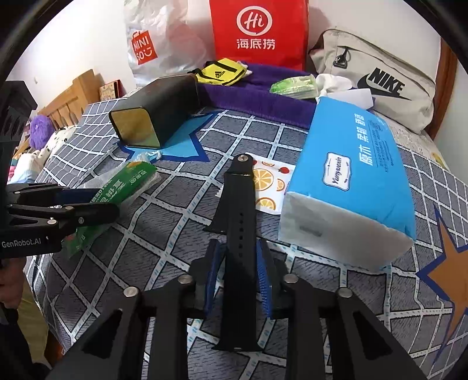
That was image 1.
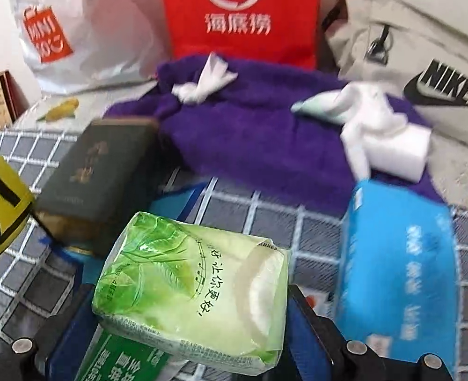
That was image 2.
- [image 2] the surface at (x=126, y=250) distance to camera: 11.2 centimetres
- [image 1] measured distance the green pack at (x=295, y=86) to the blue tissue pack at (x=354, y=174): 20.7 centimetres
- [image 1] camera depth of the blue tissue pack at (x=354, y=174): 8.6 centimetres
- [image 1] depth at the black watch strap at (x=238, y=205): 14.2 centimetres
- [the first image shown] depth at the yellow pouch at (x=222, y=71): 29.3 centimetres
